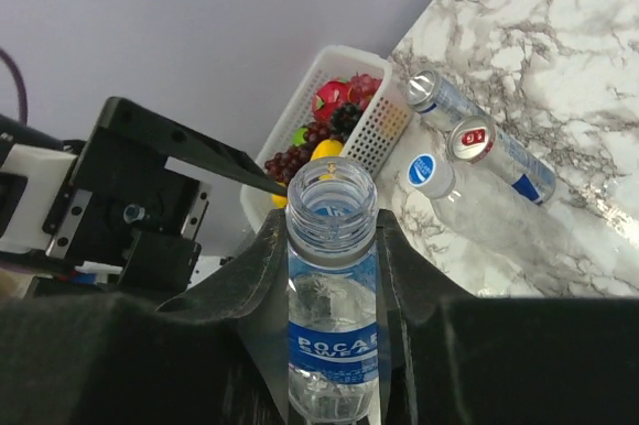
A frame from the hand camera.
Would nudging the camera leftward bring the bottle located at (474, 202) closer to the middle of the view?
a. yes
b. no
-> b.
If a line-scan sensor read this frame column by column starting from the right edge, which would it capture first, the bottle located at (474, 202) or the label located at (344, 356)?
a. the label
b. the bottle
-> b.
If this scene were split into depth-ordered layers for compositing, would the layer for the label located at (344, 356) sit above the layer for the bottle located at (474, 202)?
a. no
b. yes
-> b.
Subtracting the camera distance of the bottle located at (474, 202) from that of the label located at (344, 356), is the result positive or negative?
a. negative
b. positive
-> a.
